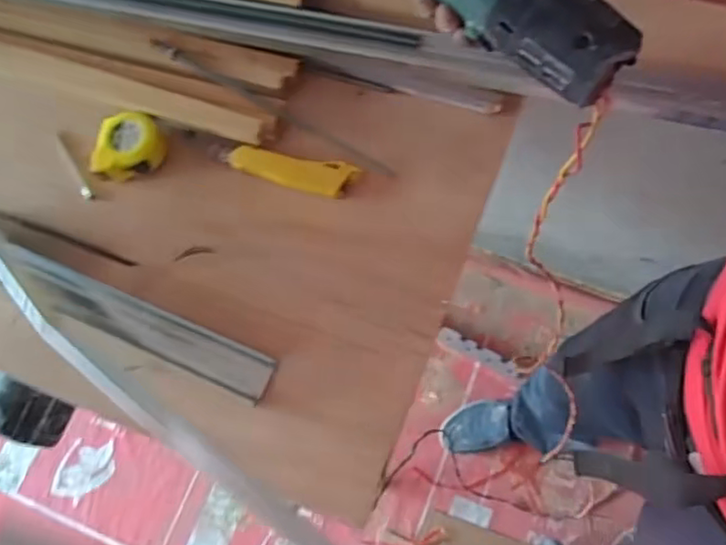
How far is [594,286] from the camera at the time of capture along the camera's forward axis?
4.991 ft

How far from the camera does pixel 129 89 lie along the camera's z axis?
28.47 inches

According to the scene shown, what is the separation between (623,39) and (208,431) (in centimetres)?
49.9

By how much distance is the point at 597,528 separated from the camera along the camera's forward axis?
1.363 meters

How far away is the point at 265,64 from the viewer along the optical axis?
73.8 centimetres

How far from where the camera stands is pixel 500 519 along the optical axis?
1398 millimetres

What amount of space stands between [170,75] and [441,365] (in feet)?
3.278

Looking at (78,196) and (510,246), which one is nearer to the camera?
(78,196)

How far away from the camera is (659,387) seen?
65.1cm

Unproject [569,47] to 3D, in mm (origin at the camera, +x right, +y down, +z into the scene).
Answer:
(127, -139, 391)

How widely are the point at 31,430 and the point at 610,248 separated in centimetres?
110.5

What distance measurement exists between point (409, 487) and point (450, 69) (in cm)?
103.5

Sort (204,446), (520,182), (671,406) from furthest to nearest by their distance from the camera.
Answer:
(520,182) > (671,406) > (204,446)

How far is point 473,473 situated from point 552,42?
3.930 ft

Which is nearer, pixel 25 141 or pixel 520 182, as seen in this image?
pixel 25 141

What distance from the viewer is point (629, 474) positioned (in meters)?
0.553

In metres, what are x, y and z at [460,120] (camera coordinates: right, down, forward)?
(0.112, -0.175, 0.726)

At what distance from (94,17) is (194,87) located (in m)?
0.157

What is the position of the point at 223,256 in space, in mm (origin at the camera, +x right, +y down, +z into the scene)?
(-155, -18, 704)

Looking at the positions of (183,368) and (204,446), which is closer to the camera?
(204,446)

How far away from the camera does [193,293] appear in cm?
68.6

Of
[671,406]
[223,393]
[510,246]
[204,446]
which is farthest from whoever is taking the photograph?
[510,246]

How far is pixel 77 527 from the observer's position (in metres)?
1.472
